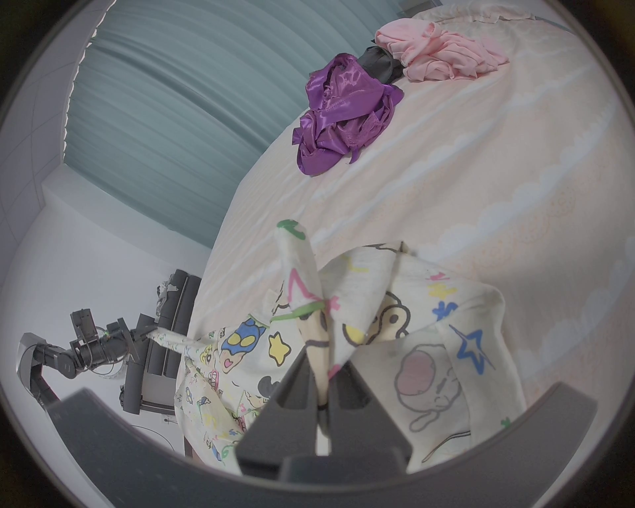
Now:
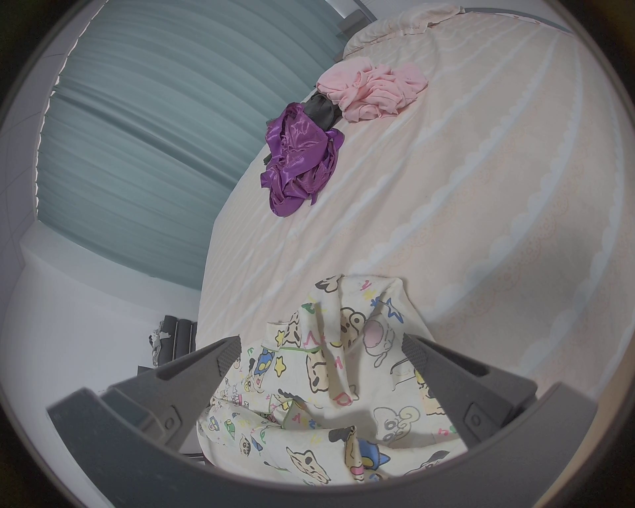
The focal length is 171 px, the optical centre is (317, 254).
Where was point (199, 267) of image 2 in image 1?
[219, 227]
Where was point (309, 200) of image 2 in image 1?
[347, 158]
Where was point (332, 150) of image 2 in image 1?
[388, 103]
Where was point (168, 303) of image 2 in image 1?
[183, 258]
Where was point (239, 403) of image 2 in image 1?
[214, 385]
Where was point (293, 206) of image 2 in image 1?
[325, 163]
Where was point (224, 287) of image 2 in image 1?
[231, 250]
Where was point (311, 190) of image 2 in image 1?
[353, 144]
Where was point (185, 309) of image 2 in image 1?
[198, 266]
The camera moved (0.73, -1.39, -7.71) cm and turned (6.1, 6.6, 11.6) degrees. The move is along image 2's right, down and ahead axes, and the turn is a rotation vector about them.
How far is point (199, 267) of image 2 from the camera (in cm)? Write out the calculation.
Match in image 1: (219, 227)
Lens distortion: too large to triangulate
Depth by eye ≈ 187.2 cm
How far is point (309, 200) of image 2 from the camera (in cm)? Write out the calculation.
Match in image 1: (347, 158)
Lens distortion: too large to triangulate
Depth by eye ≈ 31.4 cm
